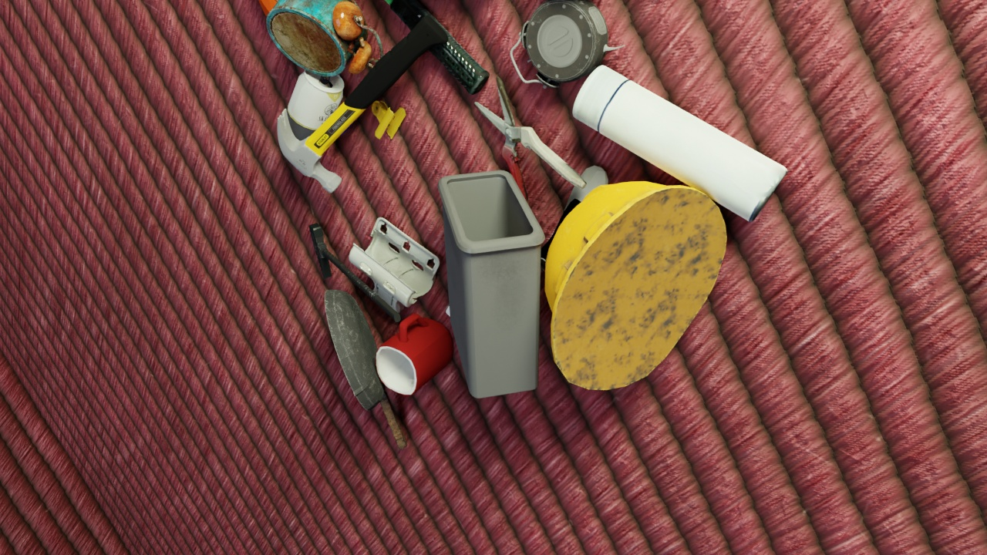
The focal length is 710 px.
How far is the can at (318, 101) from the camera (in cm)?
102.4
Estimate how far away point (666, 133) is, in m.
0.73
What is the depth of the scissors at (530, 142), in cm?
87.6
